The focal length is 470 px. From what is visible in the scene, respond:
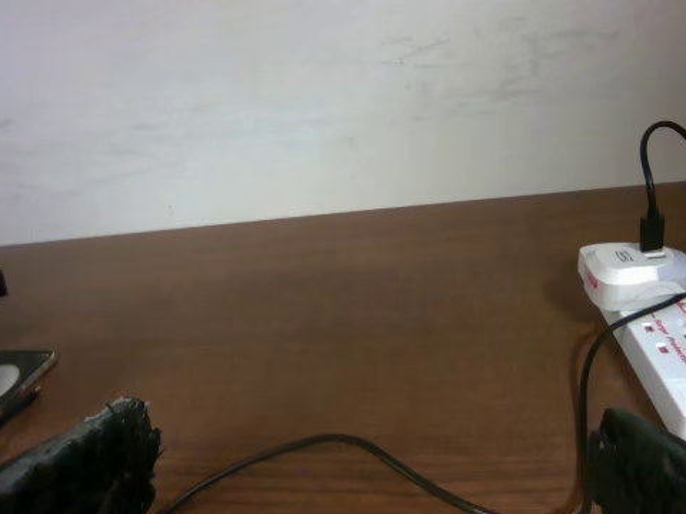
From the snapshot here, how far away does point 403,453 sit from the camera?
0.940 feet

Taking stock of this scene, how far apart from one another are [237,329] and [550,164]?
0.42 m

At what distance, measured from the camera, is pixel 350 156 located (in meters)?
0.59

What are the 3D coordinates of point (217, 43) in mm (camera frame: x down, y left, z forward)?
(-250, 145, 550)

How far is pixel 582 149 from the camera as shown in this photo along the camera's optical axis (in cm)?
55.0

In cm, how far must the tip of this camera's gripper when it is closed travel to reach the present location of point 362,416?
23.7

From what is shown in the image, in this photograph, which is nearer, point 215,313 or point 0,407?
point 0,407

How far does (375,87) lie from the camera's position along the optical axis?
550 mm

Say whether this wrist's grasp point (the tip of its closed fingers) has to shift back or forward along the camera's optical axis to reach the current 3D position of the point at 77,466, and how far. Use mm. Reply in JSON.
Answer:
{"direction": "back", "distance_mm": 19}

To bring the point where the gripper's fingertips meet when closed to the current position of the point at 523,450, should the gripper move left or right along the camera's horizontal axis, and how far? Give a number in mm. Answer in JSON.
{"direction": "right", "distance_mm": 102}

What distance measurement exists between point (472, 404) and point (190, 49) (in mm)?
502

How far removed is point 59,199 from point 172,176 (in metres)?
0.18

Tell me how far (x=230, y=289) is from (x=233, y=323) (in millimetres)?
65

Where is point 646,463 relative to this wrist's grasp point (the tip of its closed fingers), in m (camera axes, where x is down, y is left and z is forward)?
(0.000, -0.044, -0.021)

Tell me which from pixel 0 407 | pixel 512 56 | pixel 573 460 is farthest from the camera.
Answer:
pixel 512 56

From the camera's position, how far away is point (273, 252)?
22.36 inches

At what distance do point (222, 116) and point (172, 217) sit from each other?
17.1 cm

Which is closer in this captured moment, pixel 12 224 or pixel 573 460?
pixel 573 460

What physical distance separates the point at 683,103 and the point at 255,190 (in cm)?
53.7

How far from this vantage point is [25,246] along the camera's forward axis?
2.361 ft

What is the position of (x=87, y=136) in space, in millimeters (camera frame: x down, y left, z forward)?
(-158, 332, 628)

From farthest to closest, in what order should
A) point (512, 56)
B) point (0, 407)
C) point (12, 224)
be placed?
point (12, 224) > point (512, 56) > point (0, 407)

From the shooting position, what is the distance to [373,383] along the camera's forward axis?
34.4 cm

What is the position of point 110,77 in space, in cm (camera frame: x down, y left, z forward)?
(-22.0, 28.3, 58.6)

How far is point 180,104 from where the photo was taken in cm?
59.1

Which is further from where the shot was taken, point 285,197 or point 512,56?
point 285,197

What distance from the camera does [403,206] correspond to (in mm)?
620
